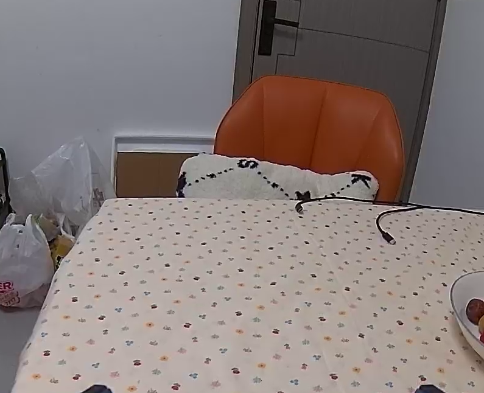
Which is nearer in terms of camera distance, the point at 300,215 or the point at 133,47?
the point at 300,215

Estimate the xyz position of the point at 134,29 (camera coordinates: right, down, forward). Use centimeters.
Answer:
(-44.1, -70.1, 175.0)

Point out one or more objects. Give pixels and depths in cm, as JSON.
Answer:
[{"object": "table", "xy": [245, 314], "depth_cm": 46.1}]

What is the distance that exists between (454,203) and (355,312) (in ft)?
4.77

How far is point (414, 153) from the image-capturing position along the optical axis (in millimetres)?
2053

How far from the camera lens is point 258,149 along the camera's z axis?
1.18 m

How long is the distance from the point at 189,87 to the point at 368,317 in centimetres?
156.5

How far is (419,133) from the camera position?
6.627 feet

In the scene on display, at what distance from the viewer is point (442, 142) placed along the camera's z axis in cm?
183.8

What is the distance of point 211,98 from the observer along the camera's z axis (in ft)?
6.22

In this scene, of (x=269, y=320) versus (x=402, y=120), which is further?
(x=402, y=120)

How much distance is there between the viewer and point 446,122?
1806 mm

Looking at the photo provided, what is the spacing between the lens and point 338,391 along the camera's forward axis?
1.184 feet

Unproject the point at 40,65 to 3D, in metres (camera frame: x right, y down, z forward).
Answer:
(-0.850, -0.591, 1.747)

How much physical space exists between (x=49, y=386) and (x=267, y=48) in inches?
66.98

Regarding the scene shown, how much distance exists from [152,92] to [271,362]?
1.63m

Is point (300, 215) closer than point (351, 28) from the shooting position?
Yes

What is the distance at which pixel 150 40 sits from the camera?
1778mm
